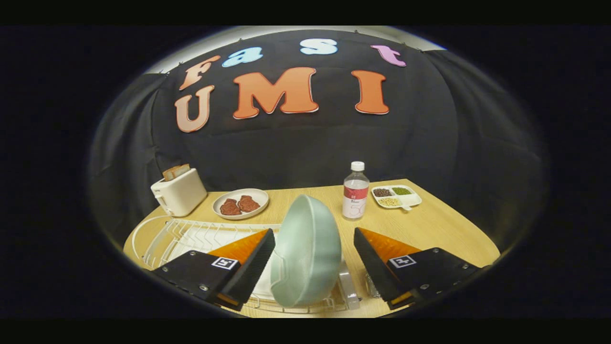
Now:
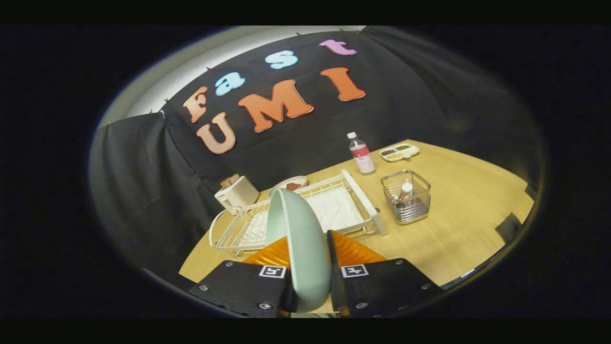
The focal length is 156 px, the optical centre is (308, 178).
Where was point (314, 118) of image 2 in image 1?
[311, 122]
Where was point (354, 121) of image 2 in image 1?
[357, 140]
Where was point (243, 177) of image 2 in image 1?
[193, 171]
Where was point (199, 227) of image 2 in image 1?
[139, 209]
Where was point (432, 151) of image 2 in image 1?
[433, 205]
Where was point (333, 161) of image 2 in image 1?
[311, 182]
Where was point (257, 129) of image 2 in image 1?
[236, 114]
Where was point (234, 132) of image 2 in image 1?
[210, 111]
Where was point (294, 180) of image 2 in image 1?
[253, 194]
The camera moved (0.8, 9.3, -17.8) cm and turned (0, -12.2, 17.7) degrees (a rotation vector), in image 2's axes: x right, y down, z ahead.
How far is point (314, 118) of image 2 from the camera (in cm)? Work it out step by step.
Match in image 1: (311, 122)
Lens distortion: too large to triangulate
Depth ≈ 72.1 cm
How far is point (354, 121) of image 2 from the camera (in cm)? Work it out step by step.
Match in image 1: (357, 140)
Lens distortion: too large to triangulate
Depth ≈ 70.5 cm
